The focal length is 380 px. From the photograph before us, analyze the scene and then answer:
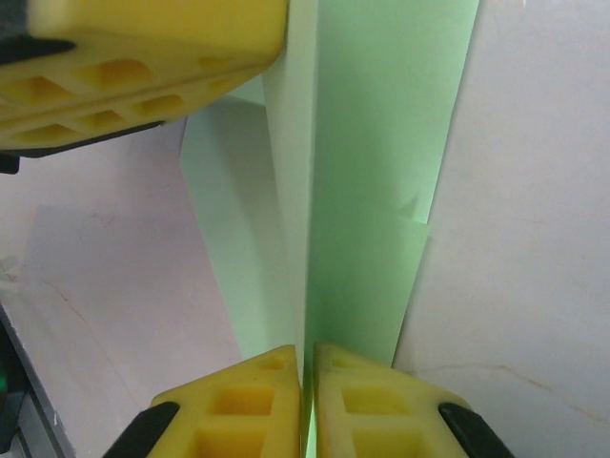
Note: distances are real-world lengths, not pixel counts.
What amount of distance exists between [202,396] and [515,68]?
0.288 ft

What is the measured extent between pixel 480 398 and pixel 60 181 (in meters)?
0.23

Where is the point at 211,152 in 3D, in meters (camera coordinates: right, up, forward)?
(-0.033, 0.027, 0.132)

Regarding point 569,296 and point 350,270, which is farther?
point 350,270

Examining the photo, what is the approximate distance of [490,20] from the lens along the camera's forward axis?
0.08 m

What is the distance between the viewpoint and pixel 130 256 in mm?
161

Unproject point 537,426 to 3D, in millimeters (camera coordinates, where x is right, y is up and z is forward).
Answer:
(43, -37, 69)

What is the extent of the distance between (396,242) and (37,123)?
77 millimetres

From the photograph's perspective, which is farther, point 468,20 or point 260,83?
point 260,83

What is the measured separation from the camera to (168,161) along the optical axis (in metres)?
0.15

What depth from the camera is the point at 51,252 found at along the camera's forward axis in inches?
8.39

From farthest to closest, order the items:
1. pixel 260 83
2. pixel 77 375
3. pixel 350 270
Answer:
pixel 77 375 > pixel 260 83 > pixel 350 270

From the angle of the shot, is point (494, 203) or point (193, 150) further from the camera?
point (193, 150)

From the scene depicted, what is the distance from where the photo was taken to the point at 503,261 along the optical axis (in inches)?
2.92

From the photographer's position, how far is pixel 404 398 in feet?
0.22

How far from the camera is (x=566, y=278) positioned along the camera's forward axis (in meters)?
0.07

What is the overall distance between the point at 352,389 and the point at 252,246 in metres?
0.06

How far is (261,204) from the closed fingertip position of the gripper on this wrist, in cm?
4.9

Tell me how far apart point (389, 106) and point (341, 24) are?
0.03m

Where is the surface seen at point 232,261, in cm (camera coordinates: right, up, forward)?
(-2.3, -1.1, 12.2)

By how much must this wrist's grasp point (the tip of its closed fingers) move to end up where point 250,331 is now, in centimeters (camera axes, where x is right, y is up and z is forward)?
(-1.8, 0.2, 2.0)

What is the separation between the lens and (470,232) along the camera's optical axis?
0.08 metres

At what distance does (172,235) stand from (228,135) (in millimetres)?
45

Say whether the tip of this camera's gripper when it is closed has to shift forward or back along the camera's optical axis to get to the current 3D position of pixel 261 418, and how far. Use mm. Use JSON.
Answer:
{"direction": "back", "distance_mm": 34}

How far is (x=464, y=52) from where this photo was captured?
8.1cm

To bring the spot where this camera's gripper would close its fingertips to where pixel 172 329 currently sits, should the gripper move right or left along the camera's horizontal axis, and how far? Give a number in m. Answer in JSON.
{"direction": "left", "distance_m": 0.050}

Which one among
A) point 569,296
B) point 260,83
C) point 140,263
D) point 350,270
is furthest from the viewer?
point 140,263
